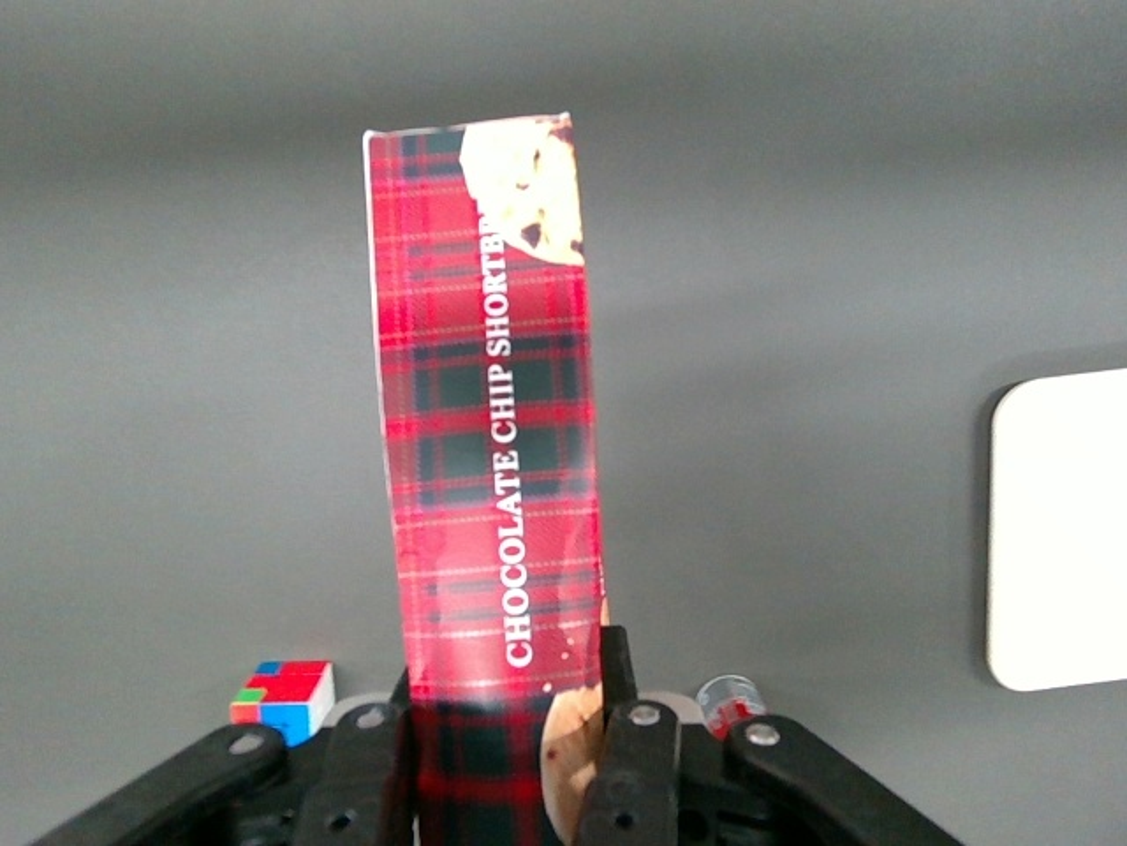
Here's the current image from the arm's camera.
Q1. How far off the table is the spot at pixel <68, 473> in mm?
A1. It's 0 mm up.

